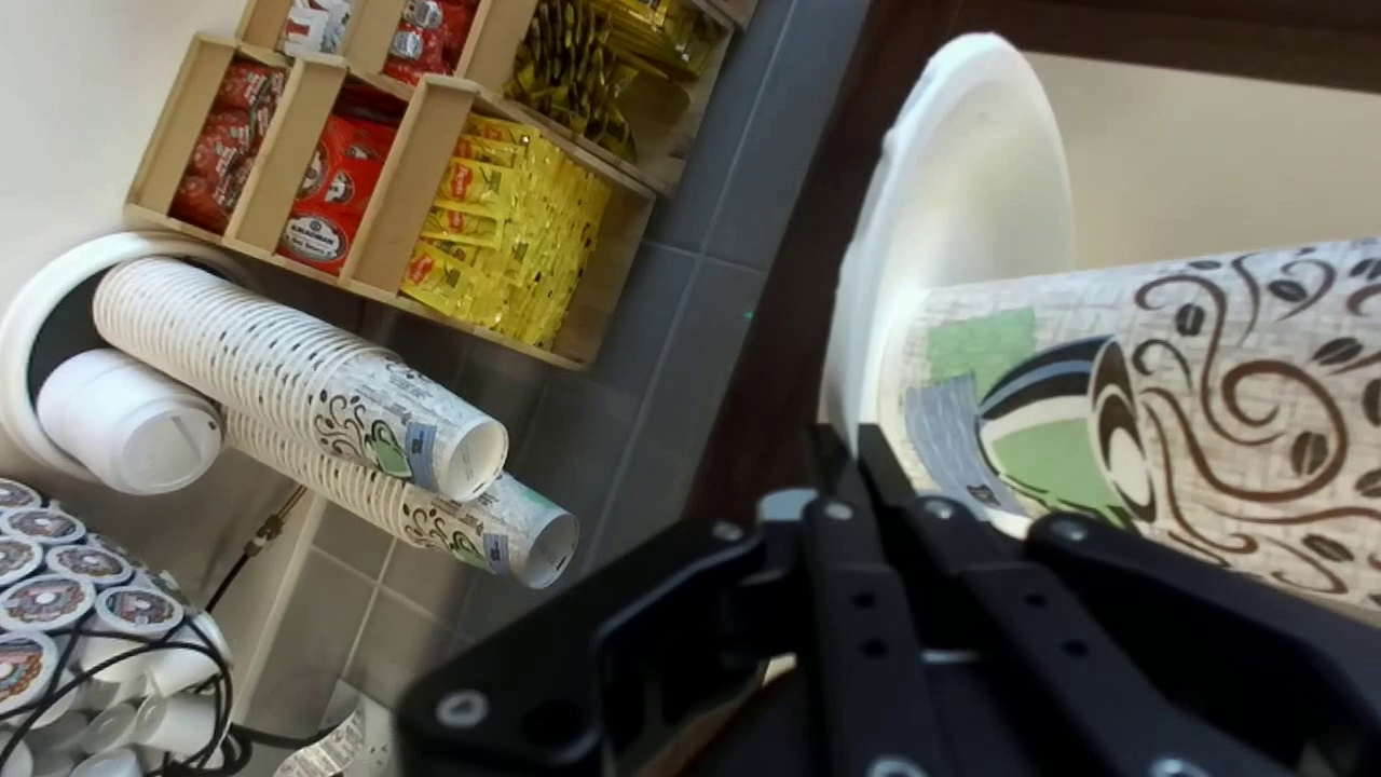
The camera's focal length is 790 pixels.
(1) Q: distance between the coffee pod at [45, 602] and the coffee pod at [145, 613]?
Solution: 53 millimeters
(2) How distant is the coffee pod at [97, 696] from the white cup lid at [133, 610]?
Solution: 120 millimeters
